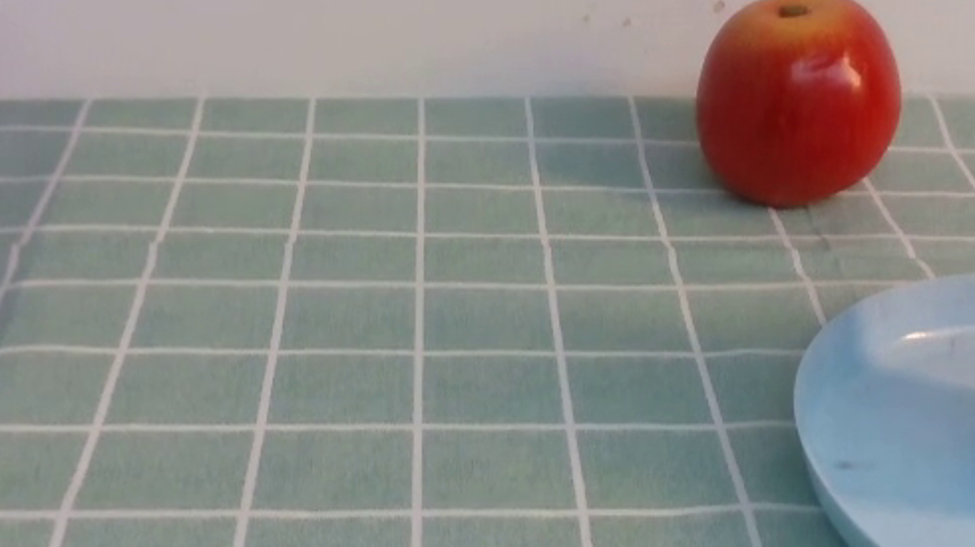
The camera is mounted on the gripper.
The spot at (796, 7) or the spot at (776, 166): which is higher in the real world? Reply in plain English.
The spot at (796, 7) is higher.
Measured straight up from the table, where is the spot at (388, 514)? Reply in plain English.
Its height is 0 mm.
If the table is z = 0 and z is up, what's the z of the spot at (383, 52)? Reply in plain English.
It's 21 mm up.
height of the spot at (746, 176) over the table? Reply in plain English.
It's 16 mm up.
